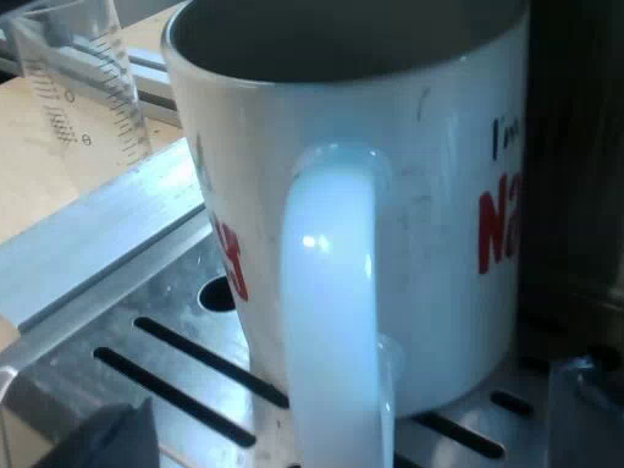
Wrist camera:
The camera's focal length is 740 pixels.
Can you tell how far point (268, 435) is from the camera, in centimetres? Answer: About 19.3 cm from the camera.
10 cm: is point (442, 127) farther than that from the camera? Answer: Yes
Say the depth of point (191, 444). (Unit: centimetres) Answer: Estimated at 19.6 cm.
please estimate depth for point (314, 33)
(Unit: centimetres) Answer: Depth: 20.4 cm.
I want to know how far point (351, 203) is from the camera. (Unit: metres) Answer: 0.129 m.
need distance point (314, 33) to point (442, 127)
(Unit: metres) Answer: Just about 0.072 m.
